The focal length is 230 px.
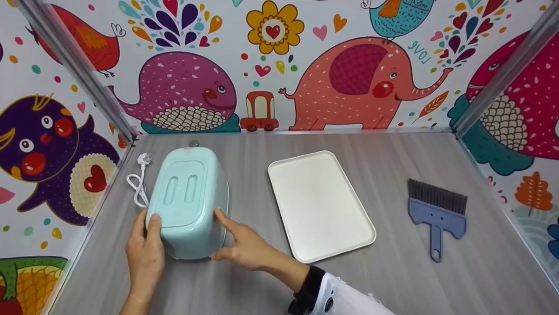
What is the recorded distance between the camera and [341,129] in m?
0.838

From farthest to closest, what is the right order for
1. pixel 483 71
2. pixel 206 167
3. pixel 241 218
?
pixel 483 71, pixel 241 218, pixel 206 167

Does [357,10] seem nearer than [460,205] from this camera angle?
Yes

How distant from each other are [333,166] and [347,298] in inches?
15.57

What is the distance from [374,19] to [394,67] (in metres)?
0.163

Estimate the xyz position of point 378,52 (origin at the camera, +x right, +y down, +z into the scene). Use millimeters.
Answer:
(271, -276, 627)

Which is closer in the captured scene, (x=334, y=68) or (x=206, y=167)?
(x=206, y=167)

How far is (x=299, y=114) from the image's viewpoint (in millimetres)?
789

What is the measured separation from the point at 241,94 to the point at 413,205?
599mm

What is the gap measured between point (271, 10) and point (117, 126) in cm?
63.4

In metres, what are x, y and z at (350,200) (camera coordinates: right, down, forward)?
(0.195, 0.128, 0.625)

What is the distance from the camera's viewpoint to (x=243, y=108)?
0.763m

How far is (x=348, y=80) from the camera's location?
2.270ft

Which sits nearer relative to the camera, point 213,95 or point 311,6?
point 311,6

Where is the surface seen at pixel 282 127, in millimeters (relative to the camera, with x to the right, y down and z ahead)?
(8, -97, 834)

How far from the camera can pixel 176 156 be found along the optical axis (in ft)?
1.733

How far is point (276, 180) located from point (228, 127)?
297mm

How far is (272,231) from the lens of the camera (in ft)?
1.926

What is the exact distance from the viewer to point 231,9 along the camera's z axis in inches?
21.21

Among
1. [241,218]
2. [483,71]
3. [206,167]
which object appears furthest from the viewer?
[483,71]

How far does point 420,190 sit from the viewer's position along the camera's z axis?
2.156 feet

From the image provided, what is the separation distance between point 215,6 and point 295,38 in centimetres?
20.6

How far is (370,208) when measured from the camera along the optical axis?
0.630 metres
